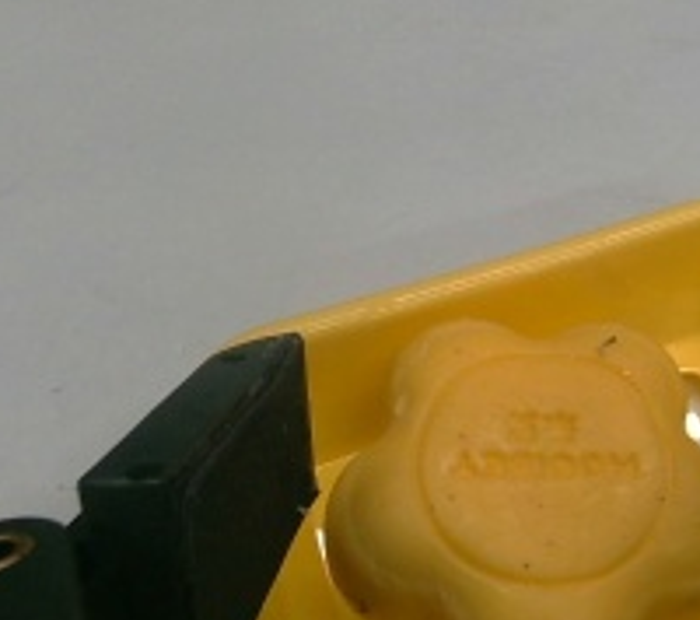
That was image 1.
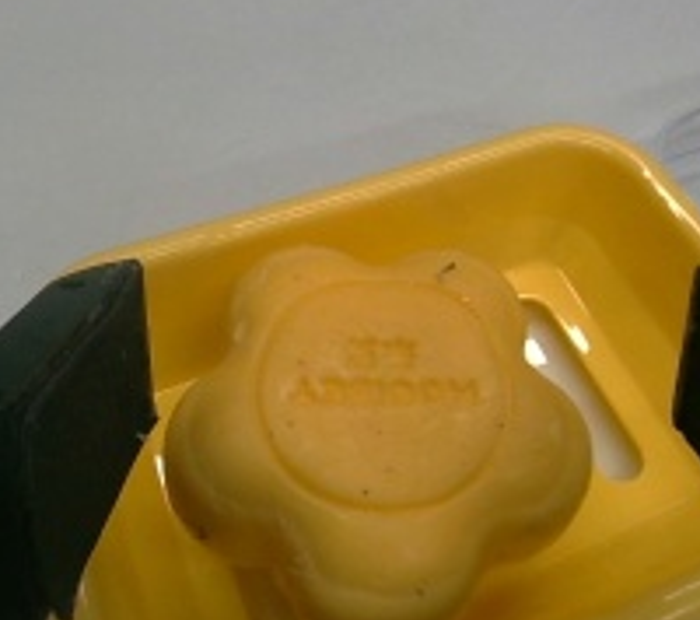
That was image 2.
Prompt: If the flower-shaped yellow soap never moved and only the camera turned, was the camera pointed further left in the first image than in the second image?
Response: yes

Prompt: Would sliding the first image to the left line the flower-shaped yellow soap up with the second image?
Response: yes

